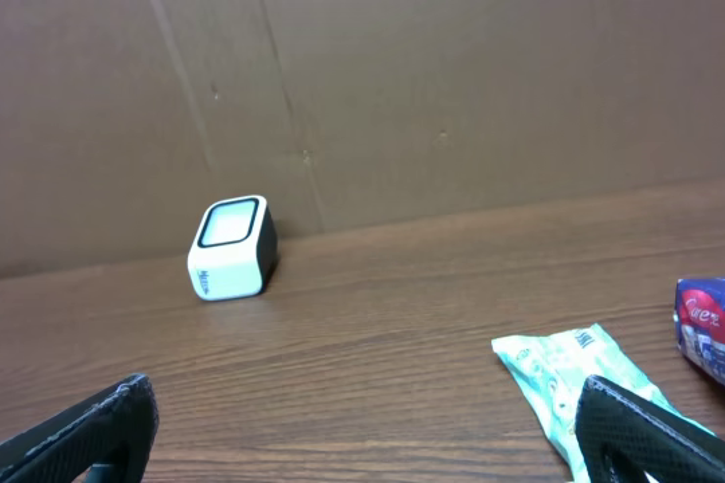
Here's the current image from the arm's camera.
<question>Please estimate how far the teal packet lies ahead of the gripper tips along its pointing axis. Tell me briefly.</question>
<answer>Estimated 6.8 in.</answer>
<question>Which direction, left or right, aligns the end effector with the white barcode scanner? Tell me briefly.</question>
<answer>It's left for the white barcode scanner.</answer>
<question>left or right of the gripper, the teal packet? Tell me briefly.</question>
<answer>Pretty sure it's right.</answer>
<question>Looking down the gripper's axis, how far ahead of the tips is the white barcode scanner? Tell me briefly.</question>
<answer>Around 15.1 in forward.</answer>
